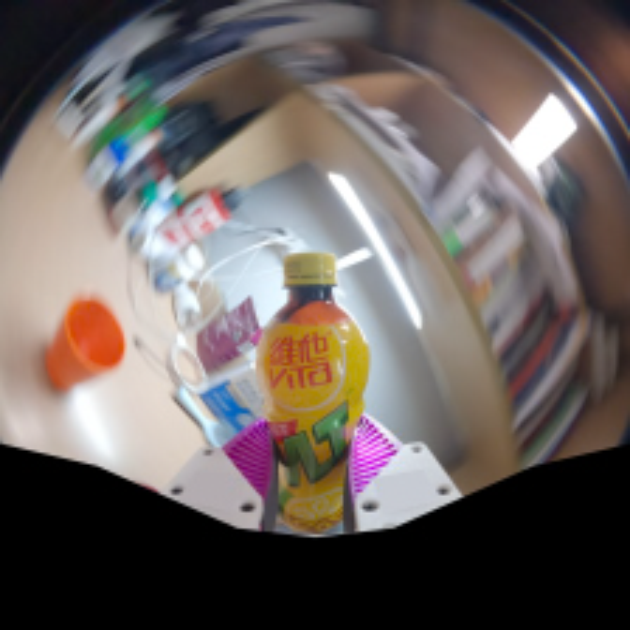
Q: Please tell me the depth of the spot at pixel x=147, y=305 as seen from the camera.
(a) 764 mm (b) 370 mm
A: (b)
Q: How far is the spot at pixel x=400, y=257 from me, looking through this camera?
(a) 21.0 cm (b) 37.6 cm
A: (b)
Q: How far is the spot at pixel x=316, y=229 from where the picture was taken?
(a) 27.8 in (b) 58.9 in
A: (a)
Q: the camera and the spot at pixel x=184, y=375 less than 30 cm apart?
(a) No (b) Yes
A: (a)
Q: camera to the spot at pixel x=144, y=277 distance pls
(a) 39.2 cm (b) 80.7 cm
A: (a)
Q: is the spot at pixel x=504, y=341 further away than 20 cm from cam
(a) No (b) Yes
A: (b)
